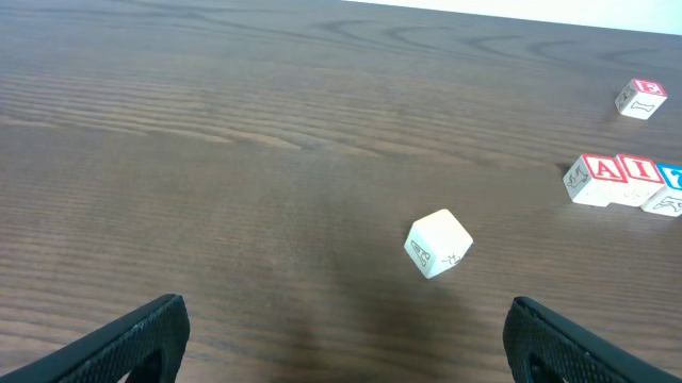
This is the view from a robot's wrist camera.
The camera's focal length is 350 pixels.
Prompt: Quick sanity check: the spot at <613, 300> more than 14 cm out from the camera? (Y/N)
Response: Y

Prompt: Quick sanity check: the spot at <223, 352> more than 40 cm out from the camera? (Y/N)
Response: N

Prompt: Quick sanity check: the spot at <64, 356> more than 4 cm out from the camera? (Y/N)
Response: Y

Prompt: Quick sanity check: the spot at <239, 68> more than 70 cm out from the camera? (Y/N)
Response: N

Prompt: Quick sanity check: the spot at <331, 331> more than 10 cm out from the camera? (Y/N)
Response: Y

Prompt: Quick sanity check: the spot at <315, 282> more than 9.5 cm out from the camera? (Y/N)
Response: Y

